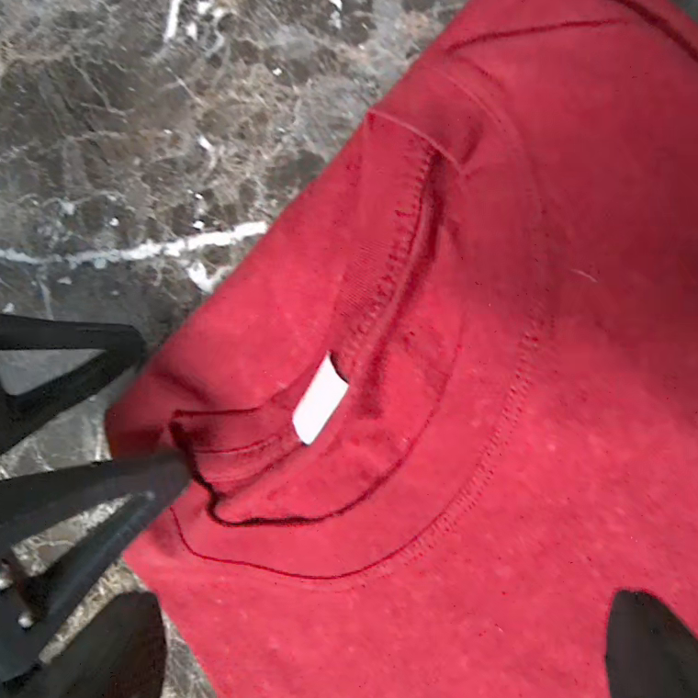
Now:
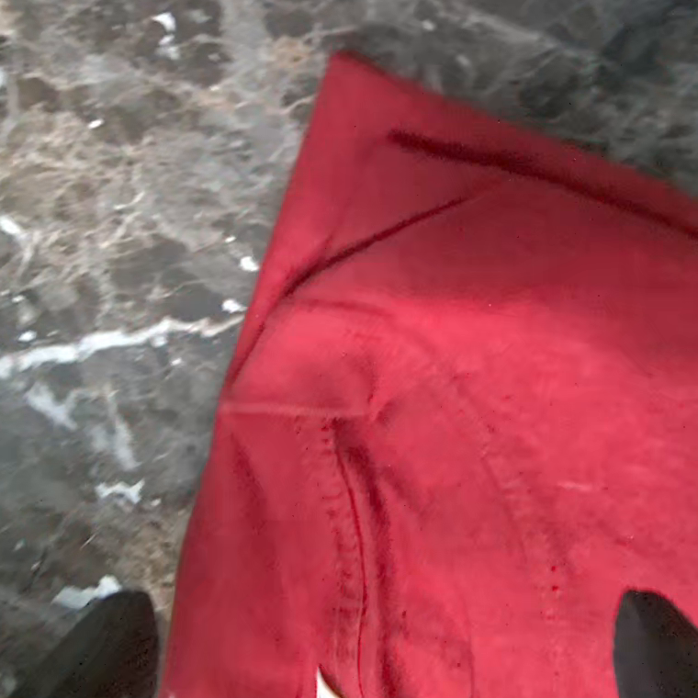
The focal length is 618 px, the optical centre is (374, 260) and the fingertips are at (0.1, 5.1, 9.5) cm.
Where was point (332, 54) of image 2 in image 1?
[444, 22]
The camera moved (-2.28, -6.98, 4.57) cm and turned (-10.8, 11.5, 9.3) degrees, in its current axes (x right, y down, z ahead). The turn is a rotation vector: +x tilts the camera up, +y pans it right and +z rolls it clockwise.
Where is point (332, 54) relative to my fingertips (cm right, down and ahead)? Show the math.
Same point in image 1: (444, 22)
Lens distortion: small
Corrected for the turn = (444, 22) rotated by (10.8, -11.5, -9.3) degrees = (267, -124)
Disparity in y = -124 − 54 = -178 px
Pixels from centre = -124 − 260 = -384 px
Depth = (focal length × move down − pixels from centre × move ahead) ÷ disparity = (618 × (-6.98) − (-384) × 4.57) ÷ (-178) = (-4313.64 − (-1754.88)) ÷ (-178) = -2558.76 ÷ (-178) = 14.4 cm
Right of the camera ≈ -1.0 cm
Down from the camera ≈ -4.5 cm
Offset = (right, down, depth) − fingertips = (-1.0, -4.5, 14.4) − (0.1, 5.1, 9.5) = (-1.1, -9.6, 4.9) cm
Between the fingers? no
